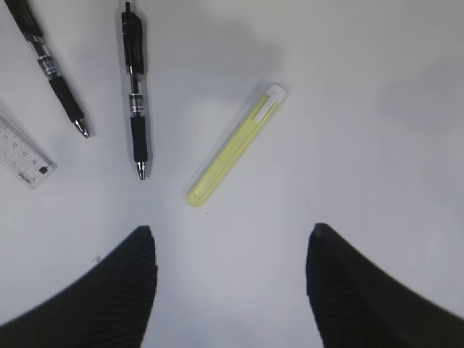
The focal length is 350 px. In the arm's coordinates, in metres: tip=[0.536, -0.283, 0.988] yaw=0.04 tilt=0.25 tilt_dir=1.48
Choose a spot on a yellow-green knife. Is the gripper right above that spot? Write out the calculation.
Yellow-green knife: at (236, 144)
Where the gripper would land: (218, 150)
Error right in the image ≈ 0.016 m
Error up in the image ≈ 0.006 m
Image right, in the arm's axes = (cos(yaw), sin(yaw)) = (cos(0.04), sin(0.04)) = (0.999, 0.040)
Image up, in the arm's axes = (-sin(yaw), cos(yaw)) = (-0.040, 0.999)
Move = error right × image right + error up × image up = 0.016 × (0.999, 0.040) + 0.006 × (-0.040, 0.999) = (0.016, 0.007) m
Goal = tip + move = (0.536, -0.283) + (0.016, 0.007) = (0.552, -0.276) m
Distance to move = √(0.016² + 0.007²) = 0.017 m
Lined up (within 0.02 m)? 0.017 < 0.02, so yes
